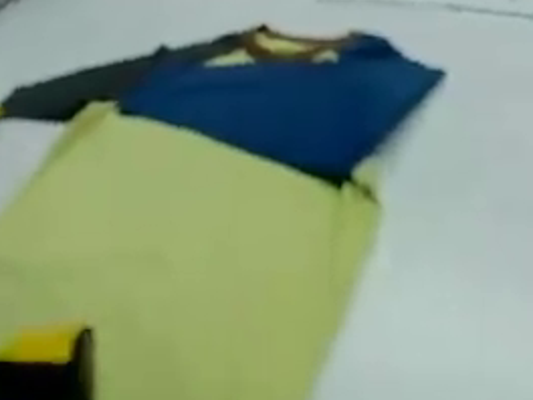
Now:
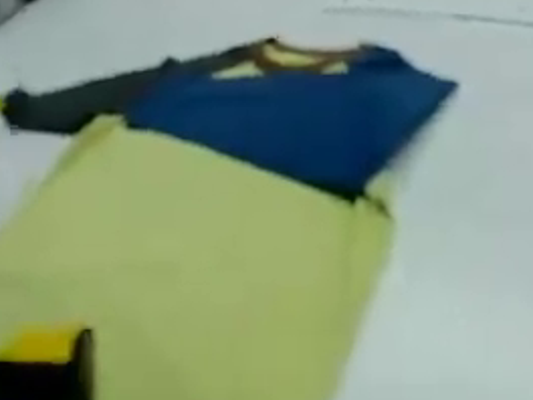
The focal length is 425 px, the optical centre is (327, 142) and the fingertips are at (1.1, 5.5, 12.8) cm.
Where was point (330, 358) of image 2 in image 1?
[317, 343]
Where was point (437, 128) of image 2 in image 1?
[424, 115]
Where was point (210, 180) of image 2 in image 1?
[202, 168]
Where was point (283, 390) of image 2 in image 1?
[272, 376]
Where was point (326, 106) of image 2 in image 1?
[316, 93]
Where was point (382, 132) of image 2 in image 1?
[371, 119]
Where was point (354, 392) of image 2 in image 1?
[341, 378]
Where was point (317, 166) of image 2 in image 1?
[306, 152]
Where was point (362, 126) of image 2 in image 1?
[351, 113]
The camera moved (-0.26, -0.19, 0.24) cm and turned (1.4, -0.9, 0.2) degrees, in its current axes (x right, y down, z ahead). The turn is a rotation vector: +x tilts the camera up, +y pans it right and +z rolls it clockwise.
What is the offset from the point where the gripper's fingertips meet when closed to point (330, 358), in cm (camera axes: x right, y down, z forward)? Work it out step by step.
In image 1: (317, 343)
Lens distortion: too large to triangulate
Estimated depth ~ 20.3 cm
Right of the camera ~ 0.1 cm
Down from the camera ~ 11.4 cm
From the fingertips = (right, down, depth) - fingertips = (0.1, 11.4, 20.3) - (1.1, 5.5, 12.8) = (-1.0, 5.9, 7.5) cm
If I closed now, would that point be between the fingertips? no
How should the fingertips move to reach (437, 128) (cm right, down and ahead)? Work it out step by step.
In image 1: (424, 115)
Lens distortion: small
With the camera's turn undone = (424, 115) rotated by (-1.4, 0.9, -0.2) degrees = (431, 125)
Shift in x = 431 - 437 = -6 px, too small to triangulate
Estimated depth ~ 32.8 cm
Right of the camera = (x - centre x) * depth / focal length = (437 - 327) * 32.8 / 425 = 8.5 cm
Down from the camera = (y - centre y) * depth / focal length = (128 - 142) * 32.8 / 425 = -1.1 cm
From the fingertips = (right, down, depth) - fingertips = (8.5, -1.1, 32.8) - (1.1, 5.5, 12.8) = (7.4, -6.6, 20.0) cm
If I closed now, would that point be between the fingertips? no
